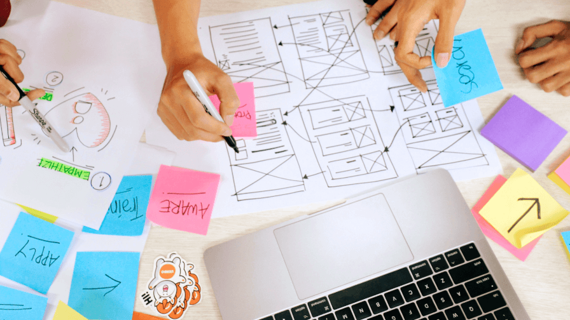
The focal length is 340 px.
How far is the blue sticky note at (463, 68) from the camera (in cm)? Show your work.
Edge pixels: (454, 35), (475, 98)
True span ≈ 11.3 cm
Span in pixels = √((475 − 454)² + (98 − 35)²) = 66 px
Depth = focal length × true span ÷ span in pixels = 340 × 11.3 ÷ 66 = 58.2 cm
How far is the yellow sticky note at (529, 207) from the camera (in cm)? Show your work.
Edge pixels: (506, 179), (555, 225)
True span ≈ 10.5 cm
Span in pixels = √((555 − 506)² + (225 − 179)²) = 67 px
Depth = focal length × true span ÷ span in pixels = 340 × 10.5 ÷ 67 = 53.3 cm
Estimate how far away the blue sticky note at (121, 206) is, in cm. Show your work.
Edge pixels: (83, 227), (144, 226)
True span ≈ 9.5 cm
Span in pixels = √((144 − 83)² + (227 − 226)²) = 61 px
Depth = focal length × true span ÷ span in pixels = 340 × 9.5 ÷ 61 = 53.0 cm
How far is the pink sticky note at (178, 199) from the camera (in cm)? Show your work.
Edge pixels: (189, 169), (175, 229)
True span ≈ 9.7 cm
Span in pixels = √((189 − 175)² + (229 − 169)²) = 62 px
Depth = focal length × true span ÷ span in pixels = 340 × 9.7 ÷ 62 = 53.2 cm
